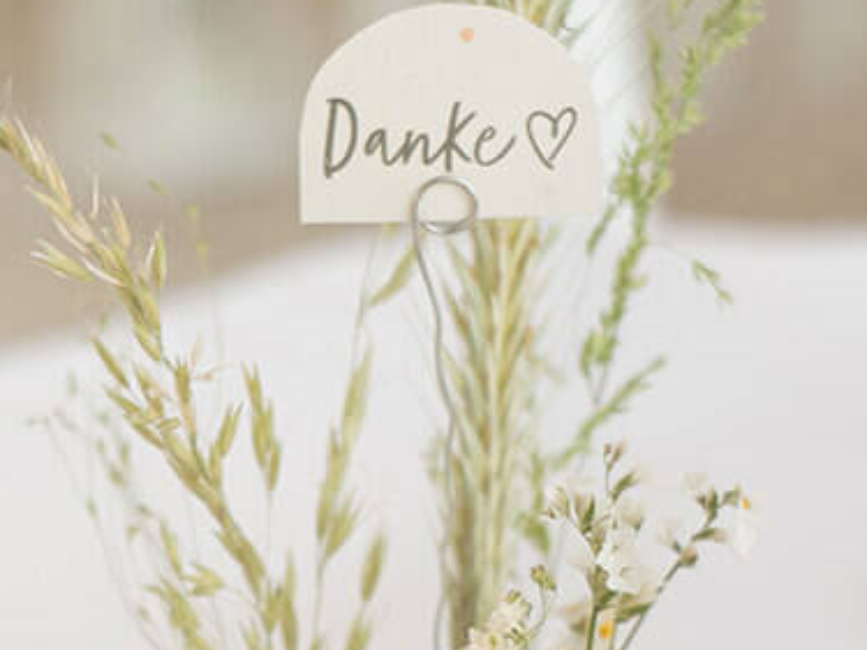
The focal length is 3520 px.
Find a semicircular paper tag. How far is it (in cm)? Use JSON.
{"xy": [449, 121], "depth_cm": 60.0}
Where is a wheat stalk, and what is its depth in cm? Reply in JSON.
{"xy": [500, 260], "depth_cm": 63.1}
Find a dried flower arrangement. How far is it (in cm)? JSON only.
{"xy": [491, 475], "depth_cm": 64.1}
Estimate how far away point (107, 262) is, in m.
0.59
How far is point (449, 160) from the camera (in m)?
0.60
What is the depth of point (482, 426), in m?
0.64
